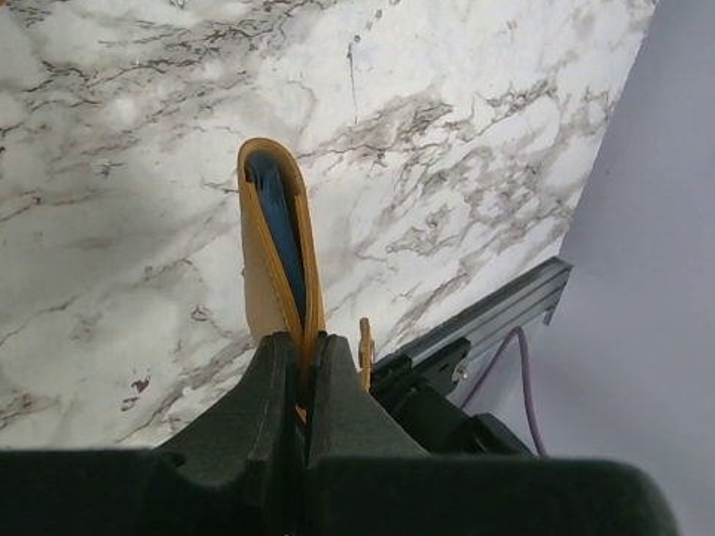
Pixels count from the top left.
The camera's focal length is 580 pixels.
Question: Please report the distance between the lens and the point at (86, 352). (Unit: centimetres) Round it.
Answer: Roughly 25 cm

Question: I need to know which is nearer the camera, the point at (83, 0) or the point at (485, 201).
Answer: The point at (83, 0)

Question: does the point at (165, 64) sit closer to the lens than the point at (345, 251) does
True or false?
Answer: True

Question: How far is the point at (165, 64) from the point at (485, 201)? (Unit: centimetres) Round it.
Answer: Roughly 31 cm

